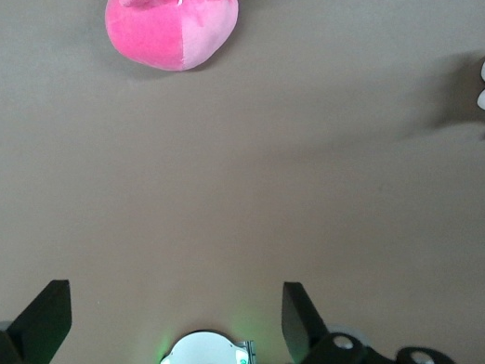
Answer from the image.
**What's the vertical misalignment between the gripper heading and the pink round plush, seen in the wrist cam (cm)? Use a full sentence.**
The up/down move of the end effector in its own frame that lines it up with the pink round plush is 23.3 centimeters up.

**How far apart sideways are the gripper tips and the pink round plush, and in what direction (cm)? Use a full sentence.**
Lining my fingers up with the pink round plush takes a sideways move of 2.2 centimeters to the left.

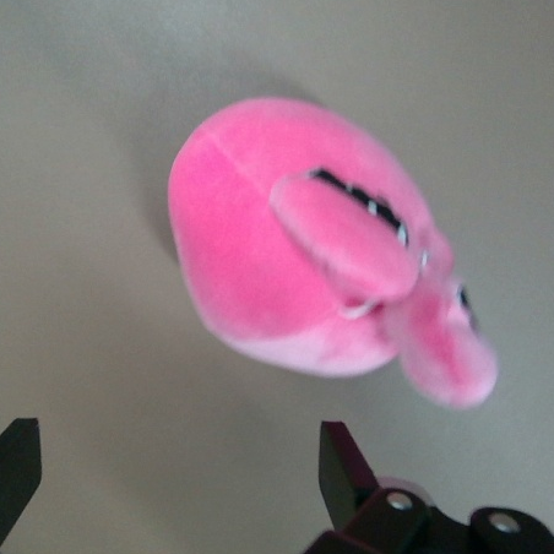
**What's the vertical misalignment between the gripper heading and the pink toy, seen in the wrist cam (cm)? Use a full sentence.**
The up/down move of the end effector in its own frame that lines it up with the pink toy is 6.8 centimeters up.

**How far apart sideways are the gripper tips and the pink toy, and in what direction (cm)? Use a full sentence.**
Lining my fingers up with the pink toy takes a sideways move of 4.7 centimeters to the right.

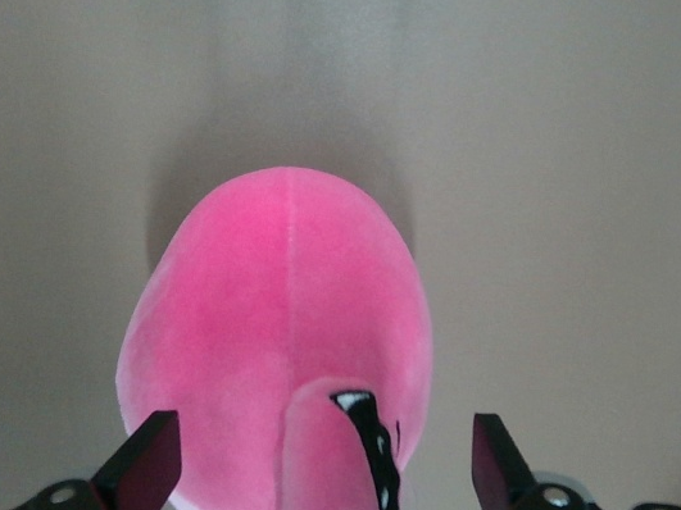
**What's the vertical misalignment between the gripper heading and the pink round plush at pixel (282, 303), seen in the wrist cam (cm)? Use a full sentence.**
The up/down move of the end effector in its own frame that lines it up with the pink round plush is 4.5 centimeters up.

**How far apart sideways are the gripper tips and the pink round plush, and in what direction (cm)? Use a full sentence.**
Lining my fingers up with the pink round plush takes a sideways move of 1.6 centimeters to the left.

